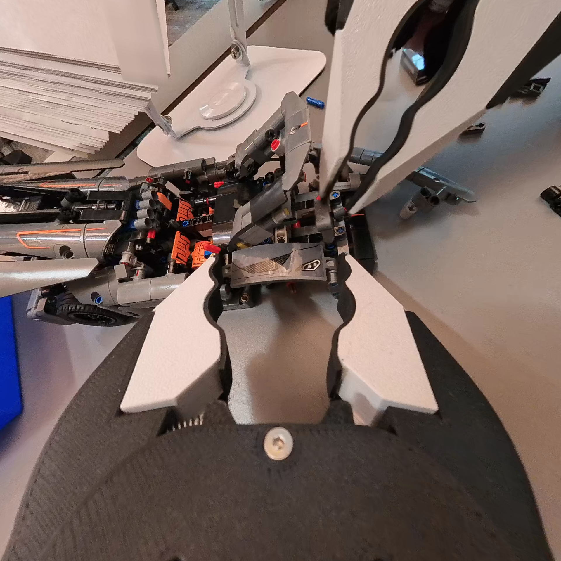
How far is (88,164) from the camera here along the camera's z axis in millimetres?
165

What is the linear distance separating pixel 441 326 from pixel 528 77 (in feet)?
0.374

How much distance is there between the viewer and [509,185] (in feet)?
0.523

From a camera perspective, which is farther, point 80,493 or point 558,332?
point 558,332

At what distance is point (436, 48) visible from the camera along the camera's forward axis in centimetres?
11.0

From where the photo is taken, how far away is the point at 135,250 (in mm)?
164

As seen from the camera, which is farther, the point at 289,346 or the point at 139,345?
the point at 289,346

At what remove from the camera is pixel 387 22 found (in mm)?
85

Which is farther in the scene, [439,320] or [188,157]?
[188,157]

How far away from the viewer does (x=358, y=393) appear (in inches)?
2.58

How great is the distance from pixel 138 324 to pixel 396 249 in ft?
0.522

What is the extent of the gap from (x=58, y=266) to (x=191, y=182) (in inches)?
4.17

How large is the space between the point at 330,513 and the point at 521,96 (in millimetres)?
293

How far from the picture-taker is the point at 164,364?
70 mm

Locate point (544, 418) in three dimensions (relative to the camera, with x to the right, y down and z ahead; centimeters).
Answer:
(12.5, 6.6, 11.2)

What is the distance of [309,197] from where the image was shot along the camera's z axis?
0.137m

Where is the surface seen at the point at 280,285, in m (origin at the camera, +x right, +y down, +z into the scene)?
(0.000, 0.004, 0.178)

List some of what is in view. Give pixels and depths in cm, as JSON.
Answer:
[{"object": "blue pin", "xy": [315, 102], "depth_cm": 24.4}, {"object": "curved grey stickered panel", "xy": [274, 267], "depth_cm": 13.5}, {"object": "grey sub-assembly", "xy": [437, 194], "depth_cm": 15.5}]
